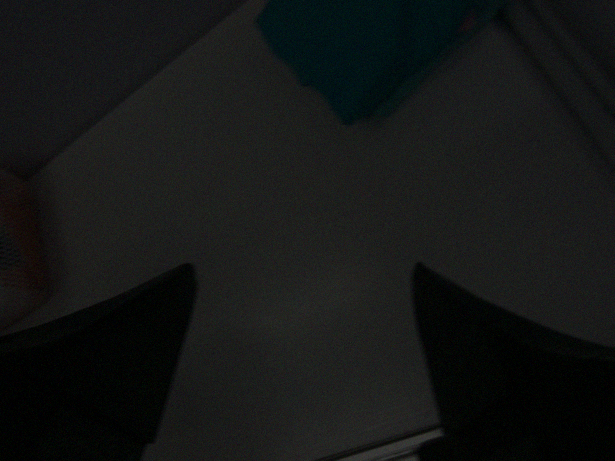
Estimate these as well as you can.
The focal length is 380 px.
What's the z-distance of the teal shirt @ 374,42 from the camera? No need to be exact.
Approximately 43 centimeters.

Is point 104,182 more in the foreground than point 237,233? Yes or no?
No.

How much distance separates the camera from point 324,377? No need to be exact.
Approximately 48 centimeters.

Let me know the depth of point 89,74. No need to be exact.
Approximately 67 centimeters.

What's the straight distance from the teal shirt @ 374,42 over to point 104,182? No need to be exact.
Approximately 56 centimeters.

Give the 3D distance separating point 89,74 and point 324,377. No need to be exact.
Approximately 65 centimeters.

